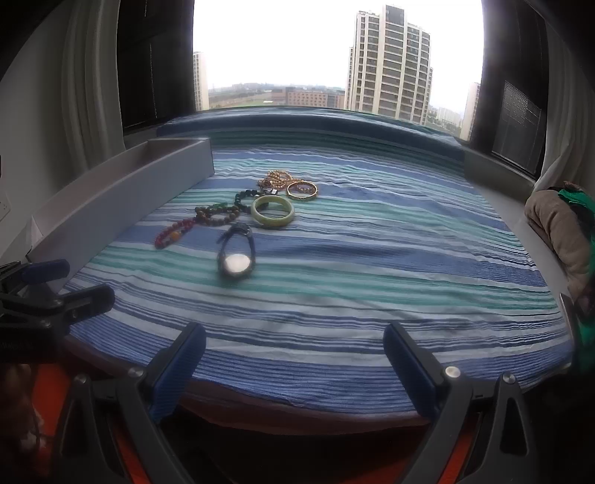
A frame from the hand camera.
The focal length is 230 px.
depth at point 160,275 ... 0.30m
sensor-to-point 433,334 distance ... 0.25m
point 212,353-point 467,196 closer to camera ... Point 212,353
camera depth of point 315,369 ... 0.22m
point 304,215 observed depth ... 0.43m
